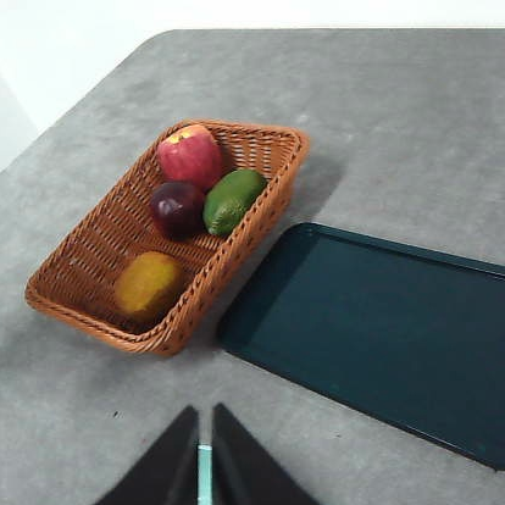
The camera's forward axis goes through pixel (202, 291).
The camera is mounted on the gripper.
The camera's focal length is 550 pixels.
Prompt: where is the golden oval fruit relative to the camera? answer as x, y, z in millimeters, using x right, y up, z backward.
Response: (-51, 6, -504)

